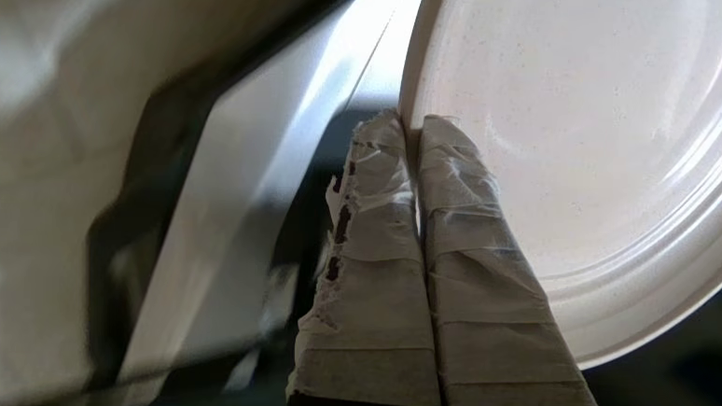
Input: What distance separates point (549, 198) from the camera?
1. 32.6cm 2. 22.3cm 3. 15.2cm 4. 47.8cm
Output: 2
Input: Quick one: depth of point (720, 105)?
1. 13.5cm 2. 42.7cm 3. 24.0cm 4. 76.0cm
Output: 3
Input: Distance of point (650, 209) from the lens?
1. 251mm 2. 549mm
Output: 1
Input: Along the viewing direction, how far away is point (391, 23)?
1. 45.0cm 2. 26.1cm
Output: 1
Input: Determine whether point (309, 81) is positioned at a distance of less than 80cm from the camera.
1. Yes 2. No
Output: 1
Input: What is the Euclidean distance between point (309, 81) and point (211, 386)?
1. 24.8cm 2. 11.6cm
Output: 1
